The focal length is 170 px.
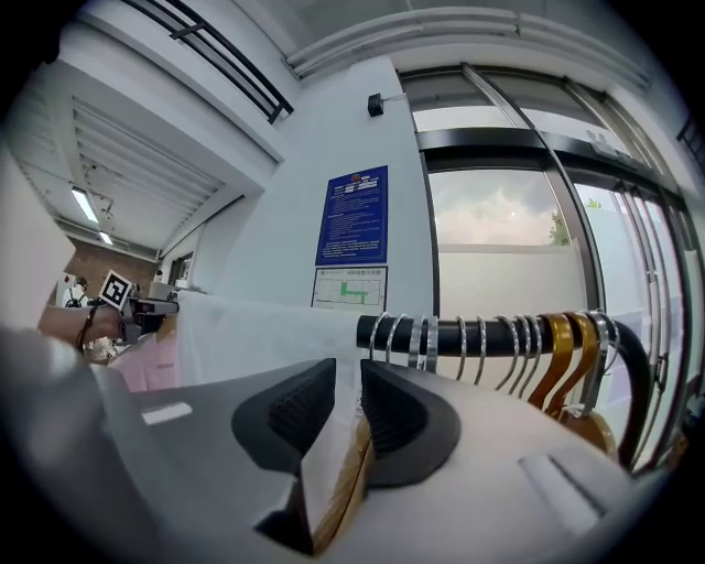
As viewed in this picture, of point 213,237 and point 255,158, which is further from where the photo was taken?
point 213,237

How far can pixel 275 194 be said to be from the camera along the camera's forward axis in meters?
0.99

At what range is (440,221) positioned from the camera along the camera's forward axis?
2.777 ft

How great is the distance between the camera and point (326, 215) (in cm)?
72.0

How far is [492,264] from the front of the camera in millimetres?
676

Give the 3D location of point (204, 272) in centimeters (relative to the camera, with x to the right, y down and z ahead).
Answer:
(-141.9, -5.9, 131.1)

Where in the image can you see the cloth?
(252, 336)

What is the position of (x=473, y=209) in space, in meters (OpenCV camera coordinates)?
(0.697, -0.392, 0.783)

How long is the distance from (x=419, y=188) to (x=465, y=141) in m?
0.73

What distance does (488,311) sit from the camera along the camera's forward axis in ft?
2.09

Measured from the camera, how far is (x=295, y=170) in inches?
37.63

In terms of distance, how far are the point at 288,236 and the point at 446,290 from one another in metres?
0.84

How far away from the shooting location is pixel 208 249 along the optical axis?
1.37 metres

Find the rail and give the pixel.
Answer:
[497, 336]

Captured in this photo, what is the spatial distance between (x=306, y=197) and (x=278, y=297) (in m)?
0.54

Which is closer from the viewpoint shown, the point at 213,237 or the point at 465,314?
the point at 465,314

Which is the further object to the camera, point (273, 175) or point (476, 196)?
point (273, 175)

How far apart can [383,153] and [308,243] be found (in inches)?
21.89

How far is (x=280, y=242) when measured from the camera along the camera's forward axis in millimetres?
832
